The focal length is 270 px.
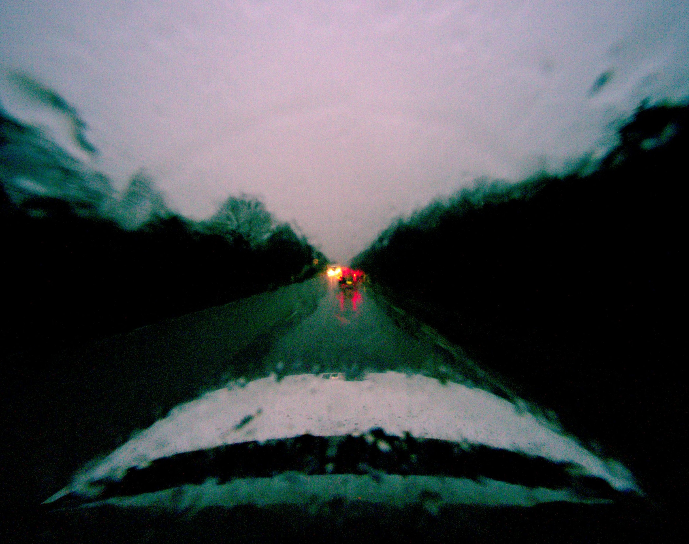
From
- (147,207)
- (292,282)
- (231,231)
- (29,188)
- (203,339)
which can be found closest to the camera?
(203,339)

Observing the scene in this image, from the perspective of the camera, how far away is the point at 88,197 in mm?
11184

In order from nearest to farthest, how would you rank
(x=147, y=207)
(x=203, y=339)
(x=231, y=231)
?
(x=203, y=339)
(x=147, y=207)
(x=231, y=231)

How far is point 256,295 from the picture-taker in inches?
707

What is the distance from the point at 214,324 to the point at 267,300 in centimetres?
624

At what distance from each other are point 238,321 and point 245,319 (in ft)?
2.48

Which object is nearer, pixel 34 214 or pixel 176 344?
pixel 176 344

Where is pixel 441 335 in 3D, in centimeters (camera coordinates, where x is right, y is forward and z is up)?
(228, 650, -147)

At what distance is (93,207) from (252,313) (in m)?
8.81

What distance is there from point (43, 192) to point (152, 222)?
16.1 ft

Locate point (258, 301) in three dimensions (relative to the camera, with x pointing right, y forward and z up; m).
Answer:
(-4.34, 13.80, -1.47)

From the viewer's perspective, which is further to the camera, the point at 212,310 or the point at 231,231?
the point at 231,231

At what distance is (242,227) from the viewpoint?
3457 cm

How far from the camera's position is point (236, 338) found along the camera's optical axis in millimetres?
6364

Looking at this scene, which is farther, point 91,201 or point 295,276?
point 295,276

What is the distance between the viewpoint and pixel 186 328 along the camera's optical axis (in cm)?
767

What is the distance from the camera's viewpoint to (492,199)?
15.5 metres

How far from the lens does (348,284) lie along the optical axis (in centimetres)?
2338

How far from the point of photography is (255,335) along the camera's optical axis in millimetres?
6675

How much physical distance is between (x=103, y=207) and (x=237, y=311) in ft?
25.6

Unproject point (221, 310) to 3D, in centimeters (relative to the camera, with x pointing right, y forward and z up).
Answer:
(-489, 1089, -150)

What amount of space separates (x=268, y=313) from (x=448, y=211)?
21.4 metres

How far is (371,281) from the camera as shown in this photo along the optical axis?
34.6 m
